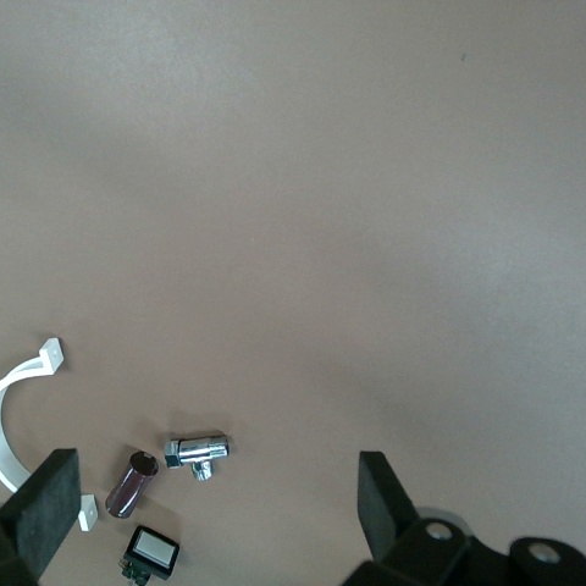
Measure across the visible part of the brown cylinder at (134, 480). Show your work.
Real size ≈ 6.6 cm
Edges: (114, 515), (149, 455)
Size in pixels = √((149 - 114)² + (515 - 455)²) = 69 px
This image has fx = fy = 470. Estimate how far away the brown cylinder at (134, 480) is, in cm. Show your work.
Distance = focal length · real size / size in pixels = 470 · 6.6 / 69 = 45.0 cm
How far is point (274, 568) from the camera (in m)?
0.490
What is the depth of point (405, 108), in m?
0.350
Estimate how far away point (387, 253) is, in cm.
38.3
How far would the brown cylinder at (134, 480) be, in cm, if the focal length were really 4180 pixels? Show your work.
Distance = focal length · real size / size in pixels = 4180 · 6.6 / 69 = 399.8 cm
